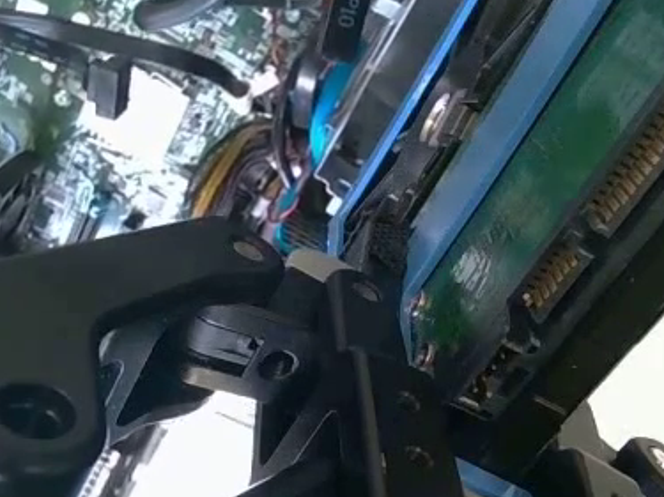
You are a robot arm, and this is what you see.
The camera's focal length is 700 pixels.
distance camera to pixel (293, 223) = 31.4 centimetres
depth to pixel (395, 230) = 14.6 centimetres
distance from camera to pixel (218, 209) = 32.4 centimetres
depth gap pixel (167, 145) vs pixel (542, 444) = 28.0 centimetres
